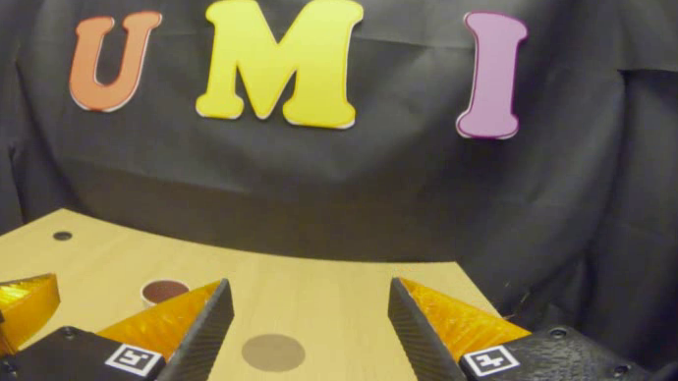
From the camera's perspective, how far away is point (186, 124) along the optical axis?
1.993 ft

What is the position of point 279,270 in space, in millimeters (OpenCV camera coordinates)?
(-120, 192, 632)

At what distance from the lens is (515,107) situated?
578 mm

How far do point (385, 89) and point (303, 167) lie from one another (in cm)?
24.2

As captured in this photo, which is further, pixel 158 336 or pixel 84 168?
pixel 84 168

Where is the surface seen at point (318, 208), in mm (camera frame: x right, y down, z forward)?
(-41, 44, 659)

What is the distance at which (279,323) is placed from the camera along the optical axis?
0.475m

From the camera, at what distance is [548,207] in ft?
2.159

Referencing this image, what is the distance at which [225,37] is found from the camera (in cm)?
57.1

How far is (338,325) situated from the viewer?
19.37 inches

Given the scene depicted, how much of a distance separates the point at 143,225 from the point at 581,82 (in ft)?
3.782

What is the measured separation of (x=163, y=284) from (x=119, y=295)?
0.145m

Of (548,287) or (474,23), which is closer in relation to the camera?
(474,23)

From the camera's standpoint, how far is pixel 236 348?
0.401 meters

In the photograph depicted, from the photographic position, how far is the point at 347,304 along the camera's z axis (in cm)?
55.1

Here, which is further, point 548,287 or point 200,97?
point 548,287

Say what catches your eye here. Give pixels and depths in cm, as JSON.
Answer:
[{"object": "round brown coaster", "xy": [273, 352], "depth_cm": 40.8}, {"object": "desktop", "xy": [334, 295], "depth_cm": 57.7}]

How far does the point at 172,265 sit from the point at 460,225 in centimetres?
62.9
